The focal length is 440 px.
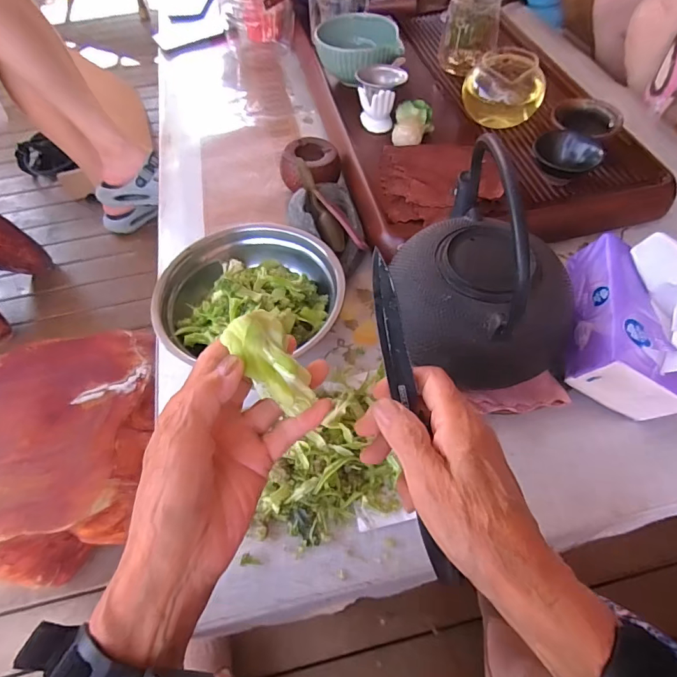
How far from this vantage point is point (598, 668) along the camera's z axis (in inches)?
7.83

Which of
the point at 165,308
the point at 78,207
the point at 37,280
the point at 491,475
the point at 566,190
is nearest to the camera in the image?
the point at 491,475

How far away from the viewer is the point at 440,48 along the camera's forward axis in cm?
71.1

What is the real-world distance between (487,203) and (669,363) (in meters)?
0.261

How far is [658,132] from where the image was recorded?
684mm

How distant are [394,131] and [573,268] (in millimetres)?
301

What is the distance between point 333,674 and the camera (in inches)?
24.65

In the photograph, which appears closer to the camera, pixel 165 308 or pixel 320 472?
pixel 320 472

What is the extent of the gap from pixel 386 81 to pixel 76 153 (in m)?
0.781

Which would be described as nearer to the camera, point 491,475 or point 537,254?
point 491,475

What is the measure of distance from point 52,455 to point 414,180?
0.535 m

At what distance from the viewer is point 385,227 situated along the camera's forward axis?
20.63 inches

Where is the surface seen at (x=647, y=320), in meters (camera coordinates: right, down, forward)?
(0.271, -0.016, 0.384)

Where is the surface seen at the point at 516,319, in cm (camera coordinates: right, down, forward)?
(12.5, -1.4, 30.8)

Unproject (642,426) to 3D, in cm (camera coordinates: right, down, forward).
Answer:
(28.8, 8.3, 41.5)

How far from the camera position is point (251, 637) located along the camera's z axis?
0.643m

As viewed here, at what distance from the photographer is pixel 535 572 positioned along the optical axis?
213 millimetres

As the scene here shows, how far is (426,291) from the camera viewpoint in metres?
0.372

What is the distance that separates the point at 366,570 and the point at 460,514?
0.586 ft

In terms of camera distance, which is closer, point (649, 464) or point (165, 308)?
point (649, 464)

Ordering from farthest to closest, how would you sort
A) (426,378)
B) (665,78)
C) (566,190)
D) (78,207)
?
1. (78,207)
2. (665,78)
3. (566,190)
4. (426,378)

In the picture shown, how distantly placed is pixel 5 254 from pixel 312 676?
1.031 m

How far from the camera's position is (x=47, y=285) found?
1060mm
